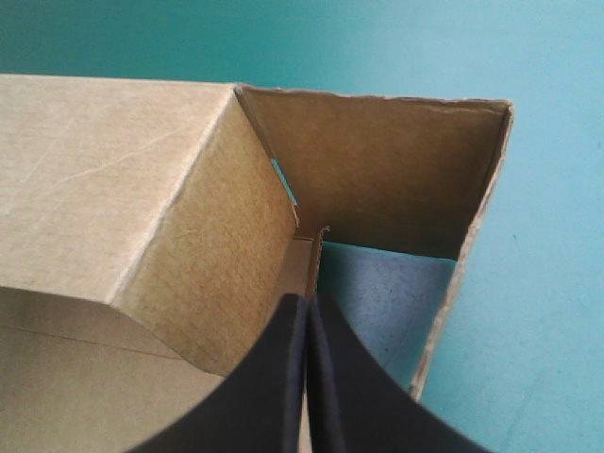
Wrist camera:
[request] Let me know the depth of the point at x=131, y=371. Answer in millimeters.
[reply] 355 millimeters
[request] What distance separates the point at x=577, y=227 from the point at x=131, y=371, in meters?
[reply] 0.334 meters
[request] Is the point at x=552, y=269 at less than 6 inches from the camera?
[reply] no
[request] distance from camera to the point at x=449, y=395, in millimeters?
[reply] 305 millimeters
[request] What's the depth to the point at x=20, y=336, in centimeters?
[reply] 38.3 centimeters
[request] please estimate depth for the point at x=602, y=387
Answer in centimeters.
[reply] 28.8 centimeters
